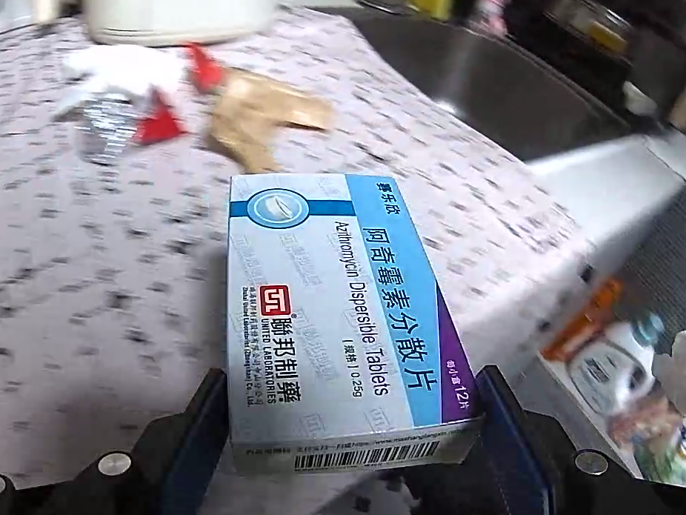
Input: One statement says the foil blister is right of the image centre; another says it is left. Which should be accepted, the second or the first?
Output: the second
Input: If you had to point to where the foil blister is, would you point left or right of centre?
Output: left
